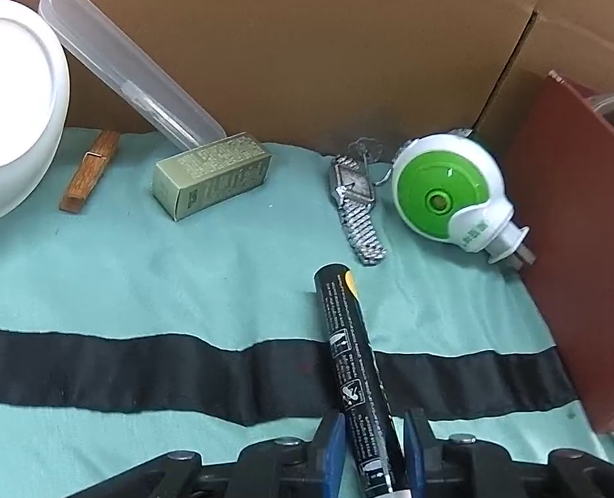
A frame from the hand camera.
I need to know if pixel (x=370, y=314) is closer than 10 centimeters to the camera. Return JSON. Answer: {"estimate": false}
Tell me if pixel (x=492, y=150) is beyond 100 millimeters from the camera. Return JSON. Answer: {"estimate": true}
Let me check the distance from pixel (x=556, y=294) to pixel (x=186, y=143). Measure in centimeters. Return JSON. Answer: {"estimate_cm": 21.8}
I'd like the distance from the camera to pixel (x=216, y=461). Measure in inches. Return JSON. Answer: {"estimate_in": 5.9}
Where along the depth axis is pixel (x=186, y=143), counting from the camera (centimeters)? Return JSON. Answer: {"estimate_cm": 26.0}
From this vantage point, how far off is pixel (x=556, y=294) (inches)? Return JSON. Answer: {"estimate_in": 9.3}
